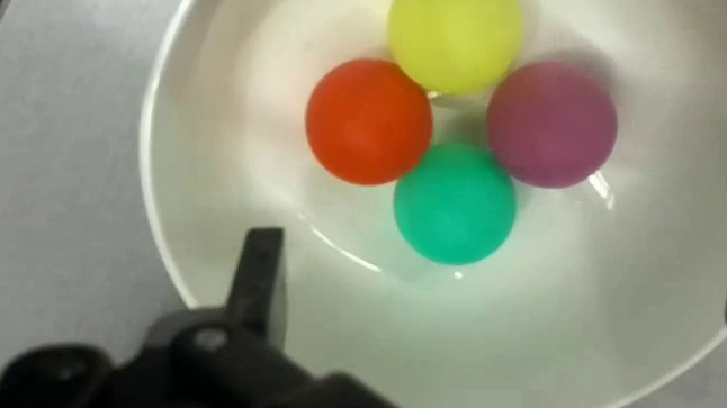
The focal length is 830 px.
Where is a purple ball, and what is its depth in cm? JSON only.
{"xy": [550, 123], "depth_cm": 24.4}
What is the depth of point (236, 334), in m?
0.117
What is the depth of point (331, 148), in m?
0.250
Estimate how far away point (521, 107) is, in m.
0.248
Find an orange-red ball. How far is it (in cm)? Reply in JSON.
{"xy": [369, 123], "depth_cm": 24.5}
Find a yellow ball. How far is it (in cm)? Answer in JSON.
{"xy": [455, 27], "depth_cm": 23.2}
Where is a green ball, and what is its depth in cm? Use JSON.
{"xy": [455, 205], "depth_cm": 25.4}
